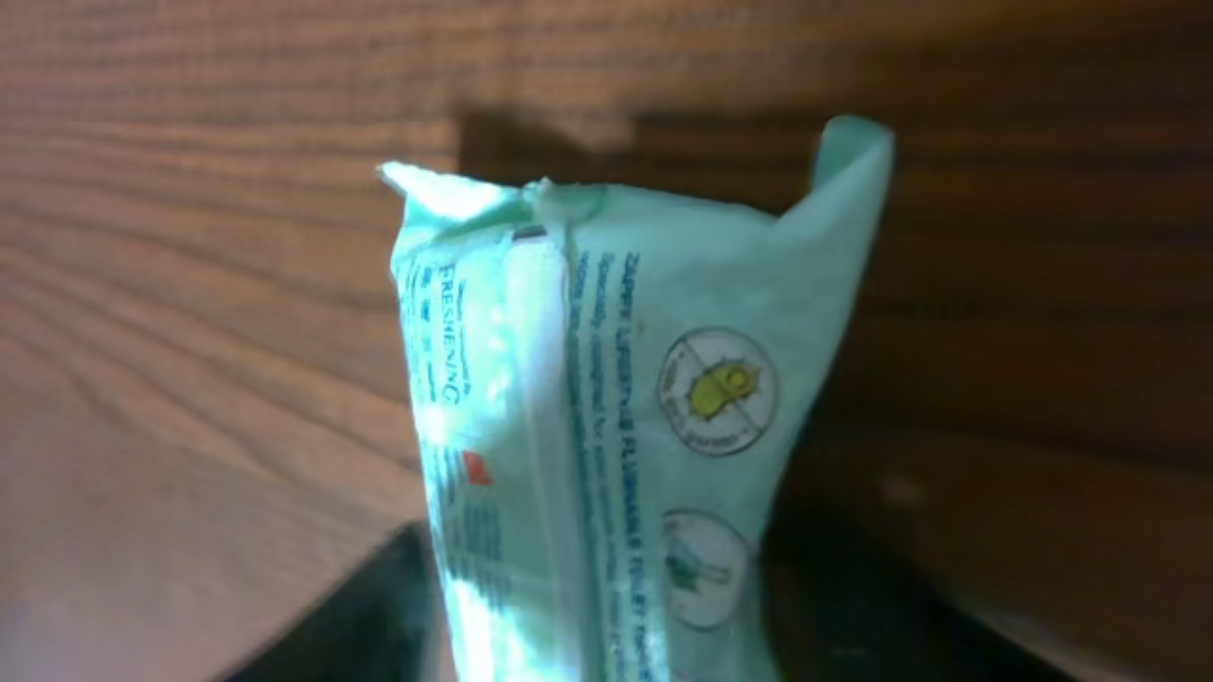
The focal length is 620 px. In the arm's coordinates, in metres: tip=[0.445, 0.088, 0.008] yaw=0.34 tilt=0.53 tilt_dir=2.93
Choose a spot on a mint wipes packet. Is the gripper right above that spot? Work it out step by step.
Mint wipes packet: at (626, 313)
Where the gripper would land: (599, 564)
Error right in the picture ≈ 0.005 m
Error up in the picture ≈ 0.039 m
Picture right, in the arm's axes = (cos(yaw), sin(yaw)) = (cos(0.34), sin(0.34)) = (0.943, 0.333)
Picture up, in the arm's axes = (-sin(yaw), cos(yaw)) = (-0.333, 0.943)
Move = error right × picture right + error up × picture up = 0.005 × (0.943, 0.333) + 0.039 × (-0.333, 0.943) = (-0.008, 0.038) m
Target = tip + move = (0.445, 0.088) + (-0.008, 0.038) = (0.437, 0.126) m
Distance to move = √((-0.008)² + 0.038²) = 0.039 m
Lined up (within 0.02 m)? 0.039 ≥ 0.02, so no
